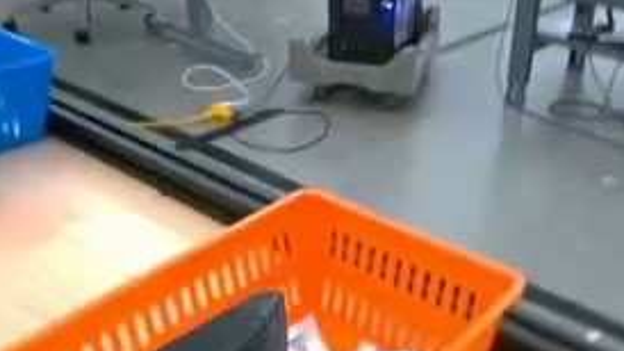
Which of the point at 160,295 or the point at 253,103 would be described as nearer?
the point at 160,295

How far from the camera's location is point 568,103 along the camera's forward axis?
9.347ft

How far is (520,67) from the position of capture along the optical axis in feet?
9.09

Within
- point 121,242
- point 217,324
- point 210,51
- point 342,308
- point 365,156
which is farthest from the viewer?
point 210,51

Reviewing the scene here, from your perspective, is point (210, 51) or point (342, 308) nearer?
point (342, 308)

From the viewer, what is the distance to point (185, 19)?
12.456ft

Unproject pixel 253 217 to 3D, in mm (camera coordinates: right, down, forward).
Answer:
(-23, 17, 309)

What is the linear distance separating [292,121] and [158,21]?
126.8 centimetres

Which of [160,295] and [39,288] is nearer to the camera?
[160,295]

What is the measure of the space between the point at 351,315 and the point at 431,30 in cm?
288.7

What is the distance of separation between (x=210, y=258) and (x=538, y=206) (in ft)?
6.55

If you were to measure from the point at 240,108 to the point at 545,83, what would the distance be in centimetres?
127.1

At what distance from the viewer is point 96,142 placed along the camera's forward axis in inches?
19.61

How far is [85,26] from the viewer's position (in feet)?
12.20

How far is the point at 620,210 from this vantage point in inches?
83.21

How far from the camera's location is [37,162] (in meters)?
0.49

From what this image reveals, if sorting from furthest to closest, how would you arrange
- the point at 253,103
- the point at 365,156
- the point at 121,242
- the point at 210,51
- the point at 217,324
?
the point at 210,51
the point at 253,103
the point at 365,156
the point at 121,242
the point at 217,324

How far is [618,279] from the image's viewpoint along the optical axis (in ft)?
5.96

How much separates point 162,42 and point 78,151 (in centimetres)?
316.0

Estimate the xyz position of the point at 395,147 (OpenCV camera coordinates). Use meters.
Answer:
(0.291, -0.097, 2.530)

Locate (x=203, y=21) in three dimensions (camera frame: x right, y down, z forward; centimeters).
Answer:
(-49.0, -71.3, 351.9)

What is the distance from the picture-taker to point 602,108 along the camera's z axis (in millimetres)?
2791

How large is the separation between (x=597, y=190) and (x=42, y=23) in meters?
2.86
